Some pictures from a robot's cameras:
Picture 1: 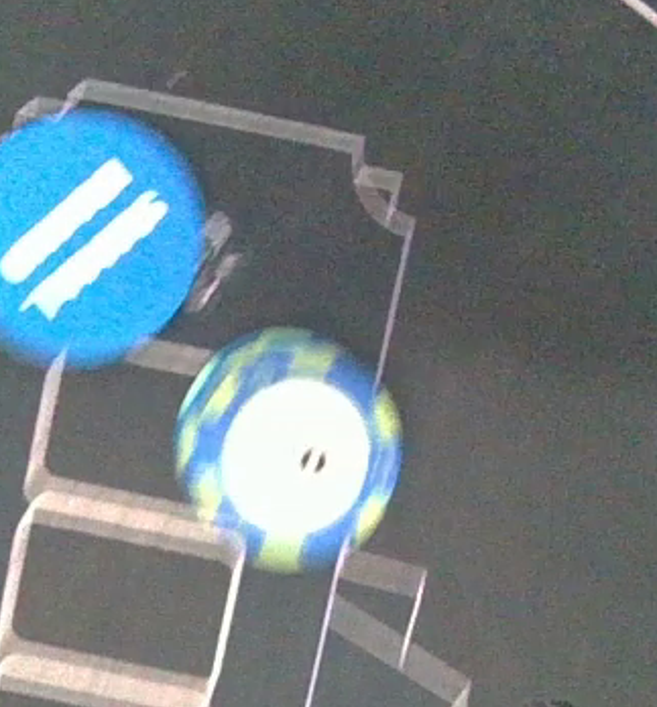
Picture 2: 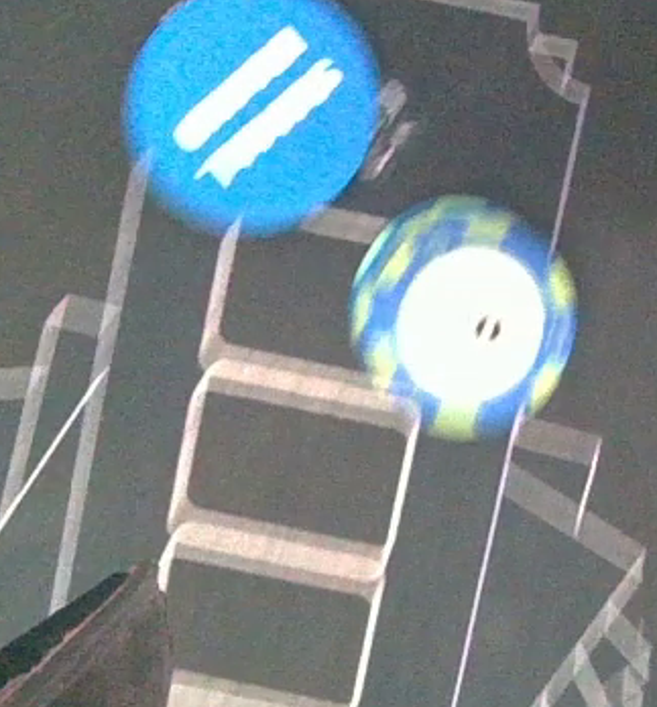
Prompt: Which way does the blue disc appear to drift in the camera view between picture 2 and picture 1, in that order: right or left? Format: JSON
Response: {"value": "left"}

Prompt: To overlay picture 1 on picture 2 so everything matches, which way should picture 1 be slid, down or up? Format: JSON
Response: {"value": "up"}

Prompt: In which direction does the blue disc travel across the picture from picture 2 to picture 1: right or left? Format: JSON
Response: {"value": "left"}

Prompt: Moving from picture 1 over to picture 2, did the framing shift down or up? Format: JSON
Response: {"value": "down"}

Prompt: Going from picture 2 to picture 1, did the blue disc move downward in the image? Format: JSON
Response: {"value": "yes"}

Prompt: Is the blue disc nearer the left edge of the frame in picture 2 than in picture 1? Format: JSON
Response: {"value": "no"}

